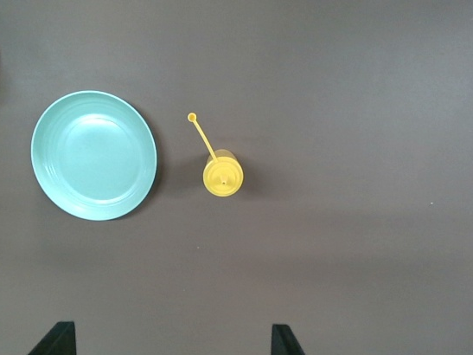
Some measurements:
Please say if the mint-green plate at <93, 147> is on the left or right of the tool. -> Left.
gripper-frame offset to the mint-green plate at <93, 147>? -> Left 15.3 cm, up 11.4 cm, forward 38.8 cm.
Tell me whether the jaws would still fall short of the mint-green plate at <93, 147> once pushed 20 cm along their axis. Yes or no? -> Yes.
